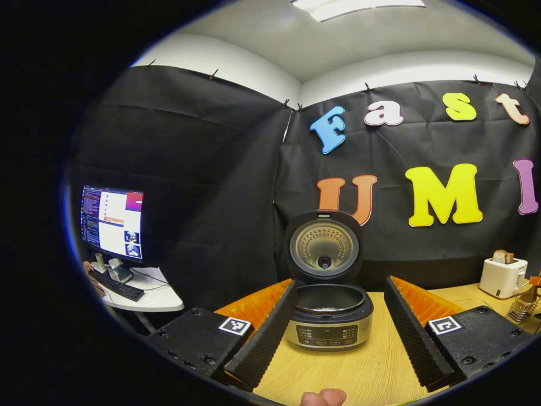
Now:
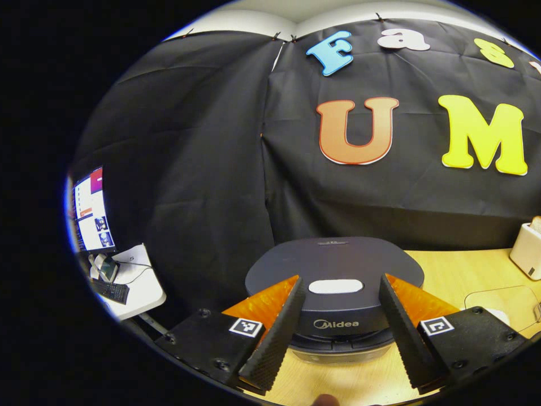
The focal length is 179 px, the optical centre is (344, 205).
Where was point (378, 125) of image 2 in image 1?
[361, 199]
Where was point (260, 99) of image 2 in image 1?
[273, 170]
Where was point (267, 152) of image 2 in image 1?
[277, 217]
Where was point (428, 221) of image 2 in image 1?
[401, 268]
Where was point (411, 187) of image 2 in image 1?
[386, 244]
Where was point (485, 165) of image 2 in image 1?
[443, 220]
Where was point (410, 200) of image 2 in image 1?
[386, 253]
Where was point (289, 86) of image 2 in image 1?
[296, 161]
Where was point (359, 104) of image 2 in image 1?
[348, 182]
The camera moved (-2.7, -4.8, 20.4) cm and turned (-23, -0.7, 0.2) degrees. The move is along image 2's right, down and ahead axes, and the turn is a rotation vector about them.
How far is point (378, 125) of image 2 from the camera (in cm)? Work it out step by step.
Same point in image 1: (361, 199)
Lens distortion: too large to triangulate
Depth ≈ 55.8 cm
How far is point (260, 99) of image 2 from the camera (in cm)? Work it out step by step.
Same point in image 1: (273, 170)
Lens distortion: too large to triangulate
Depth ≈ 65.3 cm
